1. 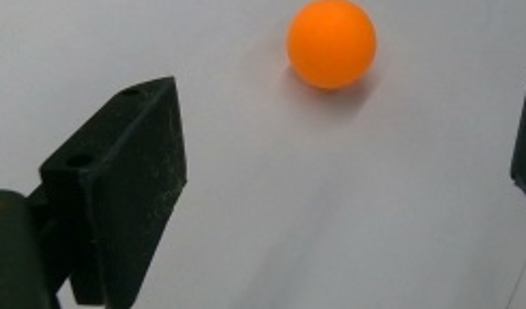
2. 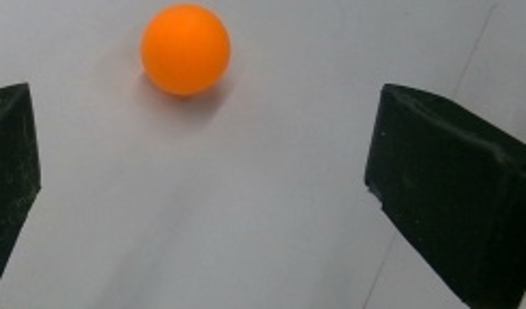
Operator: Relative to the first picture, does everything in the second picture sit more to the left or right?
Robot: Left
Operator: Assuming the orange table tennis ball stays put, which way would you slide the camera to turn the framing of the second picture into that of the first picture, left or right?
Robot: Left
